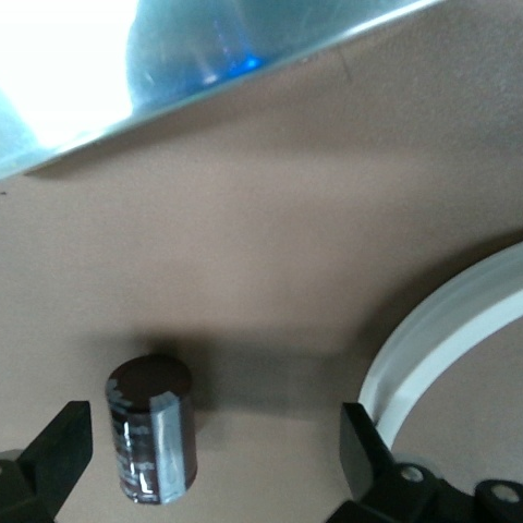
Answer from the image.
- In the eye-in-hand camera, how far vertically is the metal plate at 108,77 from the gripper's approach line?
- Offset is 10.7 cm up.
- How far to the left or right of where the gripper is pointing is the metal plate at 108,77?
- That's 1.7 cm left.
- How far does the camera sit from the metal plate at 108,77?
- The camera is 8.5 cm from the metal plate at 108,77.
